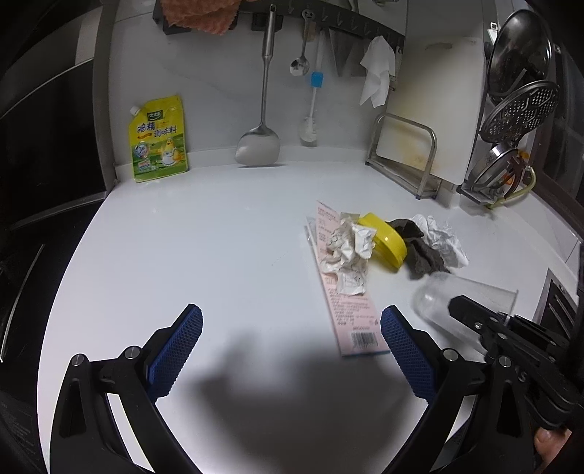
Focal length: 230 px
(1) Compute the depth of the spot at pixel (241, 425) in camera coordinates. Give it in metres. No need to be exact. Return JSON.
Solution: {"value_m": 0.11}
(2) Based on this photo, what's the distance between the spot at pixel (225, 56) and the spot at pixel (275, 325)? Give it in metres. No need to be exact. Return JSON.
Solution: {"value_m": 0.50}
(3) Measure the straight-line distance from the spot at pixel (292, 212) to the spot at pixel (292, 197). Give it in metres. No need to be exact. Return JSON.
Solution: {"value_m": 0.05}
